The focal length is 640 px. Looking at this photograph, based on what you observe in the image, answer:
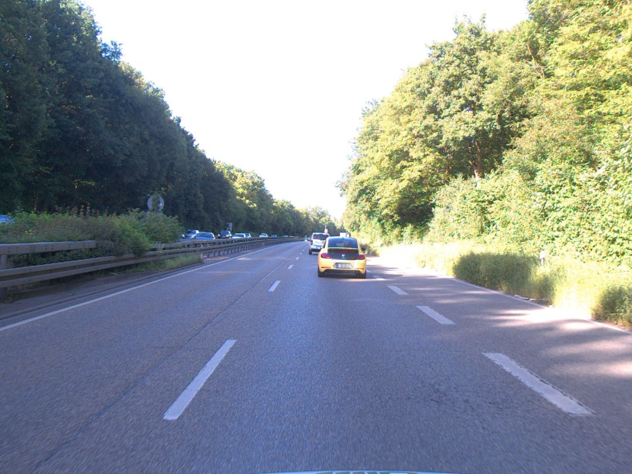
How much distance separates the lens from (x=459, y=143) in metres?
45.6

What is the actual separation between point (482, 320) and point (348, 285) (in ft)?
25.3

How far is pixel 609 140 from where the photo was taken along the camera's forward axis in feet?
85.1

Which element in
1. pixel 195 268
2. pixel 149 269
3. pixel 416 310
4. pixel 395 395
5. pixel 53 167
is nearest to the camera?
pixel 395 395

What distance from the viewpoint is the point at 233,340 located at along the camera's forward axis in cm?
915

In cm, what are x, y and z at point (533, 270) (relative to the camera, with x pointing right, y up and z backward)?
(600, -88, -1755)

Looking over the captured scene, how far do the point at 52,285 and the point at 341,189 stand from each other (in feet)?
208

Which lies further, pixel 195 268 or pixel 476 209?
pixel 476 209

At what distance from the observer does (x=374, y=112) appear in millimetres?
69185

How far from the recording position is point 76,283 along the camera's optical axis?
15.4 metres

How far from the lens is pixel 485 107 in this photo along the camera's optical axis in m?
44.1

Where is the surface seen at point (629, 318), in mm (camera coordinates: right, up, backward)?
(5758, -1424, -11662)

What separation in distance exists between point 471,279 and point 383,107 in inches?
1650

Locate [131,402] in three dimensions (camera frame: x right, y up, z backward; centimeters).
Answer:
(-166, -142, -585)

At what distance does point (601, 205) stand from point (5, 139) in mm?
37448

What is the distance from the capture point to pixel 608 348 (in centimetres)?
917

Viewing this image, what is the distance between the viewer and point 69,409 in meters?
5.62

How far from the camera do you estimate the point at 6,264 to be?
12.3m

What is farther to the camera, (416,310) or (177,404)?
(416,310)

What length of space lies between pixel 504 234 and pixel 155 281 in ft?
77.4

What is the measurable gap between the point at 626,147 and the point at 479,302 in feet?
20.7

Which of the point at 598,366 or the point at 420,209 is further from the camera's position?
the point at 420,209

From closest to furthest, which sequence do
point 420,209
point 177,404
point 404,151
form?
point 177,404, point 404,151, point 420,209
